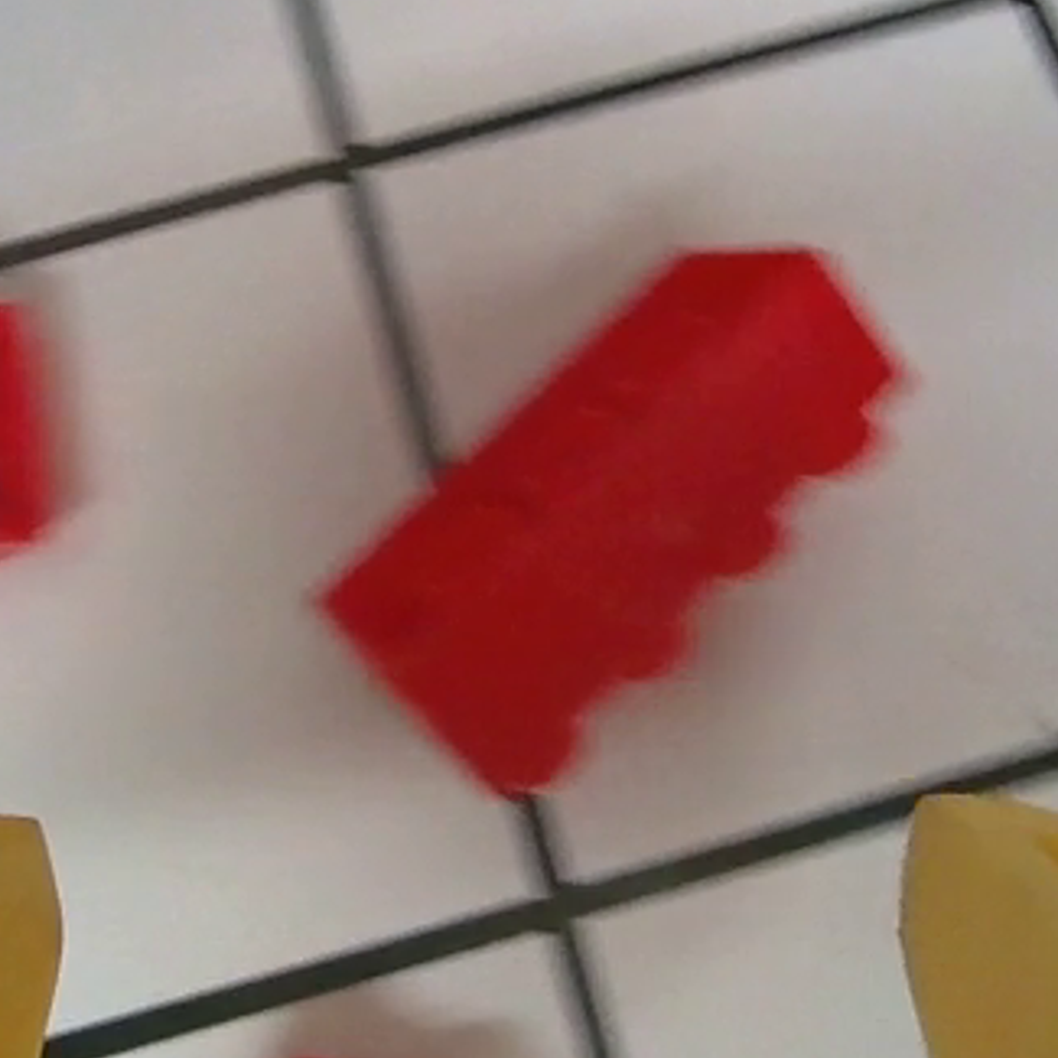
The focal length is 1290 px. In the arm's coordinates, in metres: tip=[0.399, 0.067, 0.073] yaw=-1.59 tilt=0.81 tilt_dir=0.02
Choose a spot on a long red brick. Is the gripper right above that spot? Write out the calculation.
Long red brick: at (616, 506)
Where the gripper would land: (495, 874)
Error right in the image ≈ 0.015 m
Error up in the image ≈ 0.036 m
Image right, in the arm's axes = (cos(yaw), sin(yaw)) = (cos(-1.59), sin(-1.59)) = (-0.019, -1.000)
Image up, in the arm's axes = (-sin(yaw), cos(yaw)) = (1.000, -0.019)
Move = error right × image right + error up × image up = 0.015 × (-0.019, -1.000) + 0.036 × (1.000, -0.019) = (0.036, -0.016) m
Goal = tip + move = (0.399, 0.067) + (0.036, -0.016) = (0.435, 0.051) m
Length of the move = √(0.036² + (-0.016)²) = 0.039 m
Lined up (within 0.02 m)? 0.039 ≥ 0.02, so no
